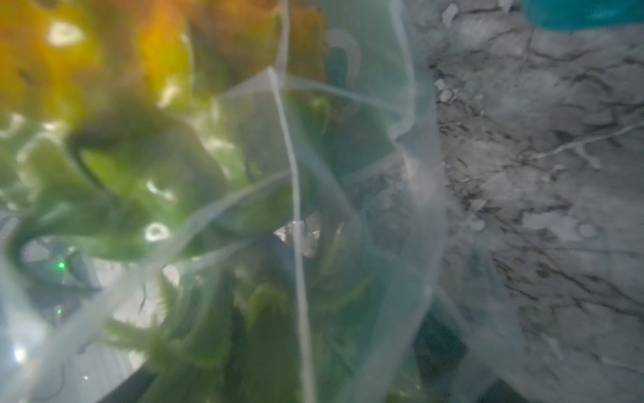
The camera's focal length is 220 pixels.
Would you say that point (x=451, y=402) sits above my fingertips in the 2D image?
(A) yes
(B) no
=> B
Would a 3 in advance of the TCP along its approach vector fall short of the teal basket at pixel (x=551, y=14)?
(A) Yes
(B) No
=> B
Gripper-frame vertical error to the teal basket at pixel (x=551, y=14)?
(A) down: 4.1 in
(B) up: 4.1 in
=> B
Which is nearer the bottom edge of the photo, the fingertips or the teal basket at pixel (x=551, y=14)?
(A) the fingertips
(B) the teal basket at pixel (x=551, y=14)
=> A
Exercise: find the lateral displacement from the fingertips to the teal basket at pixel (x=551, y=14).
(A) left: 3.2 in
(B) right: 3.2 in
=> B
